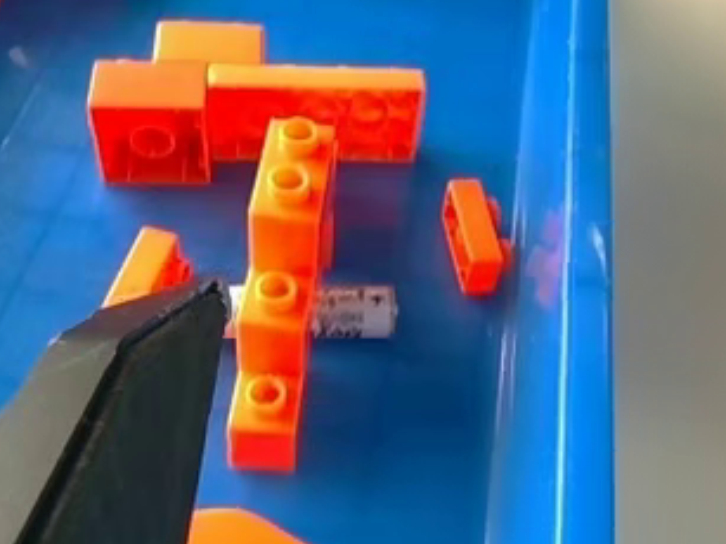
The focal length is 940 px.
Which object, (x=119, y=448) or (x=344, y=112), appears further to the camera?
(x=344, y=112)

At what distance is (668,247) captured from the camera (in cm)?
26.6

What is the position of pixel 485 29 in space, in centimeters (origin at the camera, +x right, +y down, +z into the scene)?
(4.2, -8.2, 31.3)

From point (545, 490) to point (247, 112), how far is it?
135 mm

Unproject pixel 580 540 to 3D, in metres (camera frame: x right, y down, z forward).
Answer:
(0.035, 0.044, 0.149)

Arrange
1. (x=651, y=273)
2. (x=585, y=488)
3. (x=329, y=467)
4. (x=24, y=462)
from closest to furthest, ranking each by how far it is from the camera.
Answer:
(x=24, y=462) → (x=585, y=488) → (x=329, y=467) → (x=651, y=273)

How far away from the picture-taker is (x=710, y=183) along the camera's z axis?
0.286m

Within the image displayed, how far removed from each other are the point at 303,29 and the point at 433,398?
140 millimetres

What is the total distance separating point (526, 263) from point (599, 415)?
7.7cm

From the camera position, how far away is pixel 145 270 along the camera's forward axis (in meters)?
0.224

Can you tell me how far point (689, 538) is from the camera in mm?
209

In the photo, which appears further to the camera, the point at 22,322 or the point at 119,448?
the point at 22,322

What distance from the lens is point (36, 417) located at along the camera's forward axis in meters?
0.071

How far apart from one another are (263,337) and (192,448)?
0.103m

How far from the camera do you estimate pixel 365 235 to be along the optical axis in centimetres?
25.3

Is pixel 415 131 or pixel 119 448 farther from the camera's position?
pixel 415 131

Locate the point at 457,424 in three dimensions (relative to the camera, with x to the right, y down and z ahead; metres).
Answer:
(0.023, 0.036, 0.220)

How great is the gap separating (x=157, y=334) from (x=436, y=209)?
18.2cm

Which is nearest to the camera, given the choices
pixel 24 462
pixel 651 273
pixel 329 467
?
pixel 24 462

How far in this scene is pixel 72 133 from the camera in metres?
0.269

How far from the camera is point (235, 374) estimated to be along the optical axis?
0.224 m

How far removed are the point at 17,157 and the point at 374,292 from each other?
10.8cm

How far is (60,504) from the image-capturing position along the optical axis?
2.54 inches
